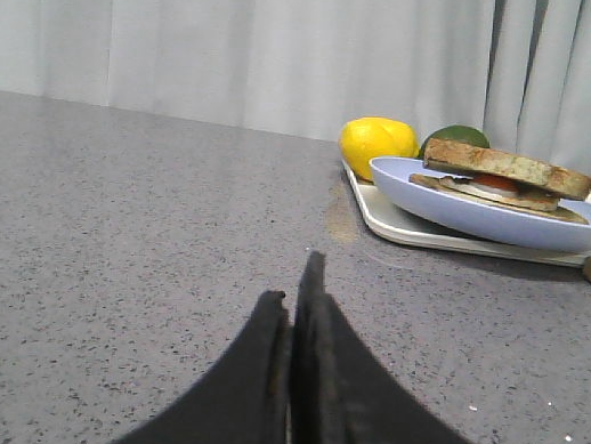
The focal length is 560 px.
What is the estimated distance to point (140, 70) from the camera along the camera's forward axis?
75.1 cm

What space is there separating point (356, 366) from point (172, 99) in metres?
0.73

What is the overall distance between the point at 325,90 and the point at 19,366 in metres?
0.60

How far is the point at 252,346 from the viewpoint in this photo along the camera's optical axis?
9.6cm

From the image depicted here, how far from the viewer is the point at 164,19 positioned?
0.73 meters

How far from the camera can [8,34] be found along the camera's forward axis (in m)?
0.73

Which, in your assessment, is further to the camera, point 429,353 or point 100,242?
point 100,242

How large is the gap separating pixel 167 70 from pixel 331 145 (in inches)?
9.64

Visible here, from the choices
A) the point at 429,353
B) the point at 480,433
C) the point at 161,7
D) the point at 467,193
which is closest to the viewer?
the point at 480,433

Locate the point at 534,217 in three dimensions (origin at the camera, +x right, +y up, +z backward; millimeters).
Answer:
(172, 3, -402)

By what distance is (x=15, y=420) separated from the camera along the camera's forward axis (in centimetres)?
22.3

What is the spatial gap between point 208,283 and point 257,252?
2.45 inches

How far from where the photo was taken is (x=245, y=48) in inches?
29.50

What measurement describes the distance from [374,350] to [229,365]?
229mm

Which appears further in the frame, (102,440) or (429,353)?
(429,353)

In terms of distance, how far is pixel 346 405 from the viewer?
7.5 centimetres

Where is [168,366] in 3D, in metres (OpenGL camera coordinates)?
(-0.060, -0.068, -0.267)

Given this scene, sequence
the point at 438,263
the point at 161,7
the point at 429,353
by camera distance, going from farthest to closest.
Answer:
the point at 161,7 > the point at 438,263 > the point at 429,353

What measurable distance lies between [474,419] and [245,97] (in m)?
0.59

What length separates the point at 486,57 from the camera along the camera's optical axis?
0.74 meters

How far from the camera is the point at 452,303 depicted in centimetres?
37.6

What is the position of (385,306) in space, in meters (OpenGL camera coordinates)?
(0.057, -0.054, -0.357)

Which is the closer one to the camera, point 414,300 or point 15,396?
point 15,396
